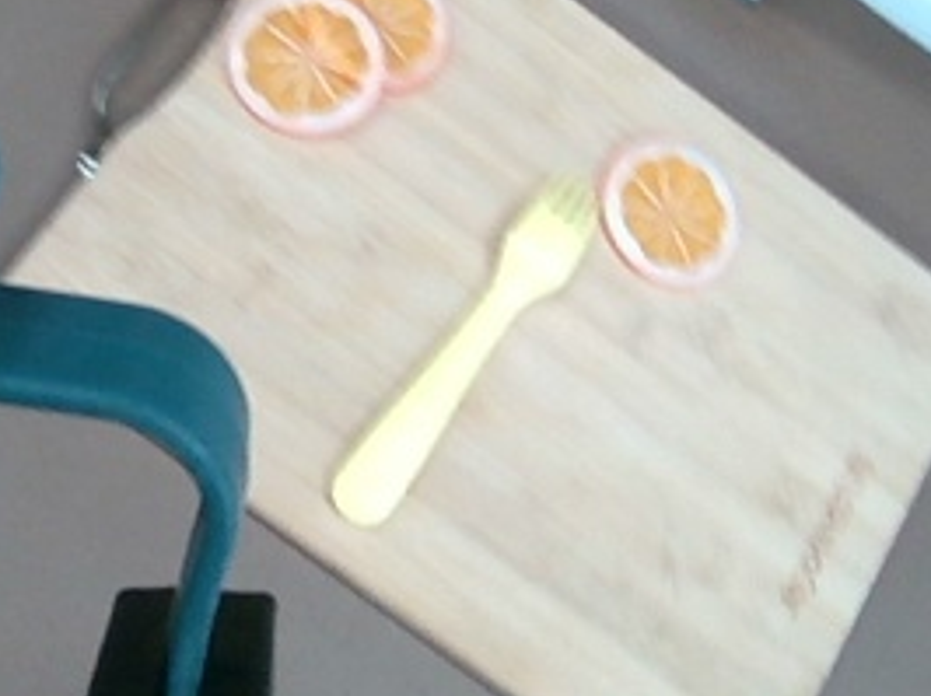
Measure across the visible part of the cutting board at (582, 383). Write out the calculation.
Physical size ≈ 32.5 cm
Edges: (177, 81), (867, 595)
Size in pixels = √((867 - 177)² + (595 - 81)²) = 860 px
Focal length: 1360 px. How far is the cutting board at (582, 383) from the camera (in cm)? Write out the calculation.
Distance from the camera = focal length · physical size / size in pixels = 1360 · 32.5 / 860 = 51.4 cm
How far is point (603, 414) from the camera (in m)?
0.506
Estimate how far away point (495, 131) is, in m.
0.524
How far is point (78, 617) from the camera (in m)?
0.463
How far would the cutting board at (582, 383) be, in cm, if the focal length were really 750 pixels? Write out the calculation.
Distance from the camera = focal length · physical size / size in pixels = 750 · 32.5 / 860 = 28.3 cm
